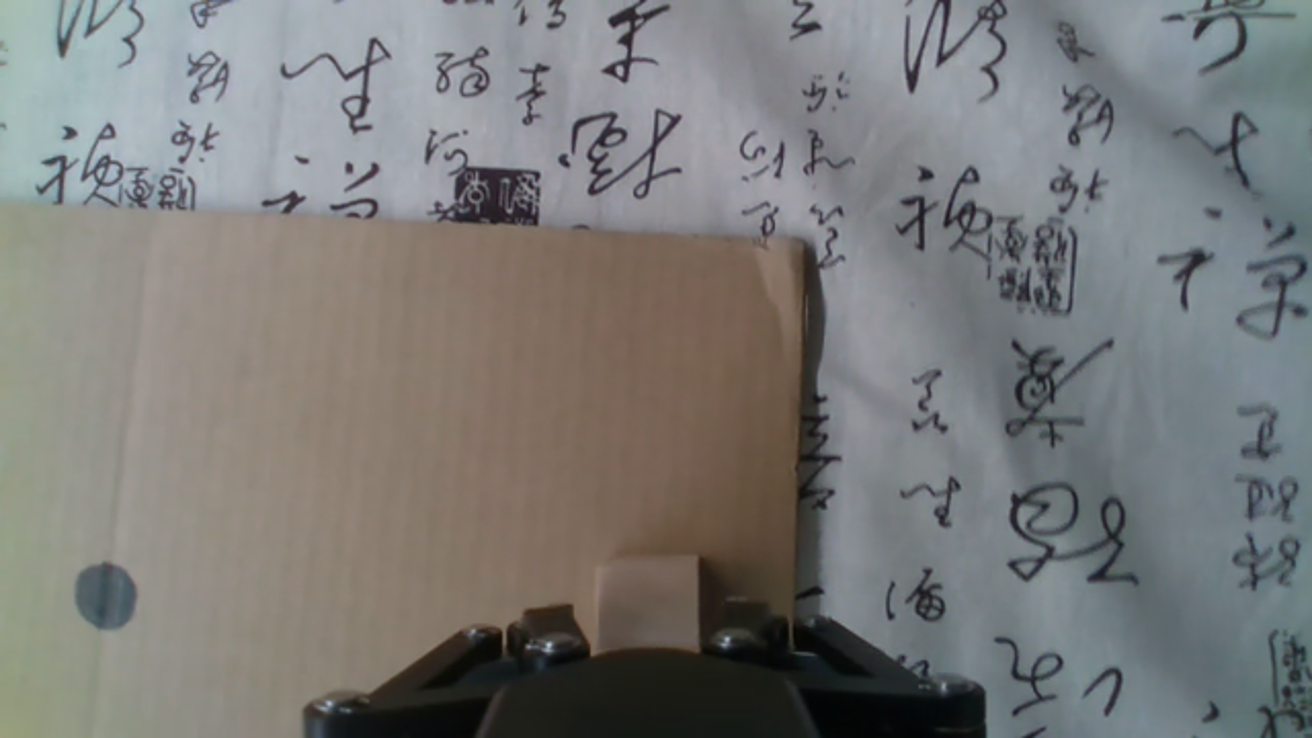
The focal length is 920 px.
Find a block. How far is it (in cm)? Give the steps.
Pixel: (646, 601)
Opposite edges: (596, 605), (699, 602)
Span in the image = sqrt((699 - 596)^2 + (605 - 602)^2) = 103 px
Actual span: about 3.0 cm
Distance = focal length * actual span / span in the image = 920 * 3.0 / 103 = 26.8 cm
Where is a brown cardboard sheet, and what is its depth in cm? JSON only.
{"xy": [411, 411], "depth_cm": 30.8}
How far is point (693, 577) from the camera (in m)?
0.270
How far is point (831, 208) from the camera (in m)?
0.307
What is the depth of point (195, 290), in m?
0.318
